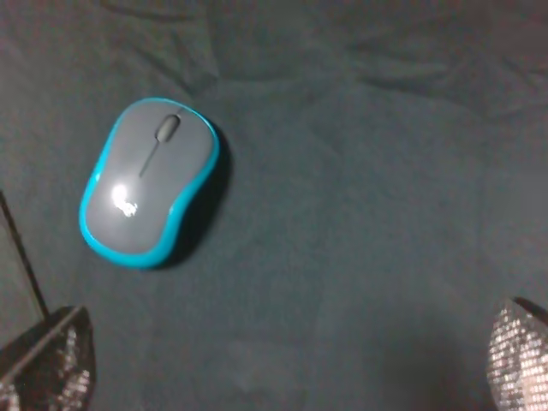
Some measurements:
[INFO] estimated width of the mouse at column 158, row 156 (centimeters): 5.7
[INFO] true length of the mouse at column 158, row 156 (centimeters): 9.9
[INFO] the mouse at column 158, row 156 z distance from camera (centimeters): 28.5
